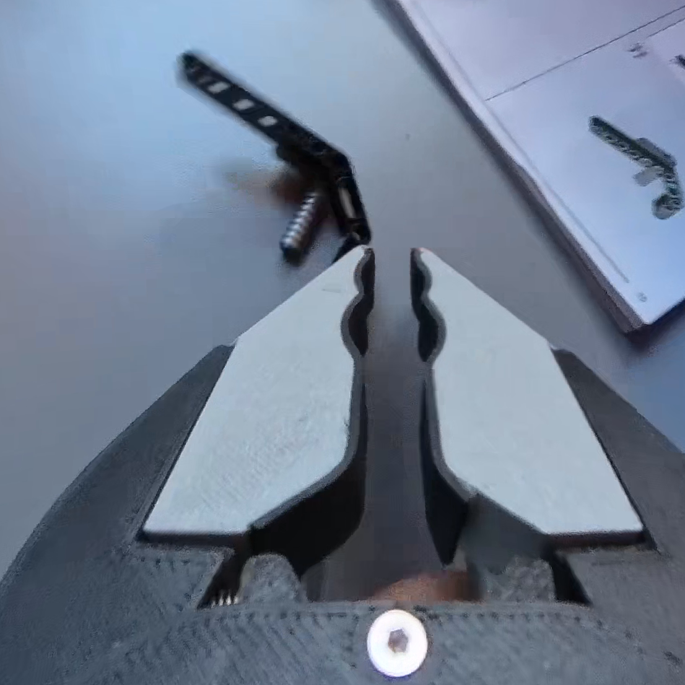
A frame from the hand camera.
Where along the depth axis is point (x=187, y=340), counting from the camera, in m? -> 0.152 m
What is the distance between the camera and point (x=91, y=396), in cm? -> 14.8 cm
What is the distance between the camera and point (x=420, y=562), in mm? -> 142 mm
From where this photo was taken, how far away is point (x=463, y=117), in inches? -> 6.8 in
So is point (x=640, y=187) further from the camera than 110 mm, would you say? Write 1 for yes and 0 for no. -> 1
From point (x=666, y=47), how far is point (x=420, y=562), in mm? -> 214 mm
